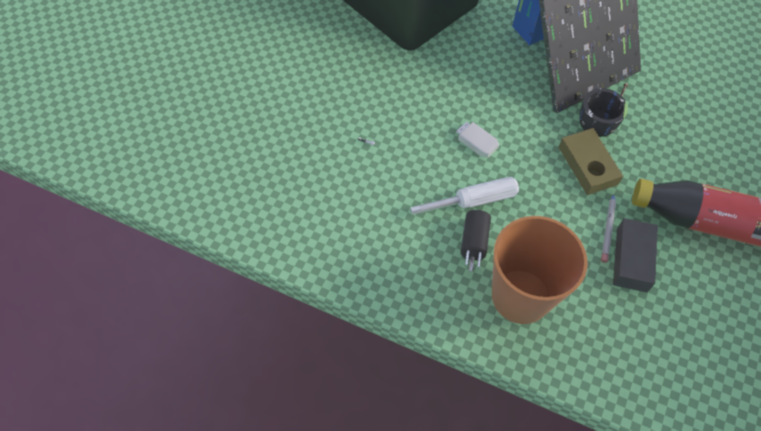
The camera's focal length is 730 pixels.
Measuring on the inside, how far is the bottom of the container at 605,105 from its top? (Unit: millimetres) ~31 millimetres.
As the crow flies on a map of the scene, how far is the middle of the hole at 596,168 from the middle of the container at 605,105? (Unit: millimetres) ~81 millimetres.
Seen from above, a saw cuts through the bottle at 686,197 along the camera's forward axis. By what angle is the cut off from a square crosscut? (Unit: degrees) ~16°.
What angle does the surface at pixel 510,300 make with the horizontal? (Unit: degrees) ~82°.
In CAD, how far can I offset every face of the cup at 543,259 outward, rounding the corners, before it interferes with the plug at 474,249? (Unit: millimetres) ~17 millimetres.
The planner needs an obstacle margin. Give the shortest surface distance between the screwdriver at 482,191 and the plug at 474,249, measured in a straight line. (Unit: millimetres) ~10 millimetres.
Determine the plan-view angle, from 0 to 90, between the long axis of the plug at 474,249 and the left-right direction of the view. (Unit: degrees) ~80°.
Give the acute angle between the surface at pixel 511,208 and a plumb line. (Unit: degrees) ~90°.
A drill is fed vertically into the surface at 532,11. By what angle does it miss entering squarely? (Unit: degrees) ~90°.
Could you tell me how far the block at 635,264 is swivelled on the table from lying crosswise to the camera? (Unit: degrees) ~77°.
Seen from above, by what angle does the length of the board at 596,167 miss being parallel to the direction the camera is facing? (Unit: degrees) ~24°.
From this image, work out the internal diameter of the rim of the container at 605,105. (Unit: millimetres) ~41 millimetres.
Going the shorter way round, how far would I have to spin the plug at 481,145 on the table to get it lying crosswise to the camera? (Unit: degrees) ~42°.
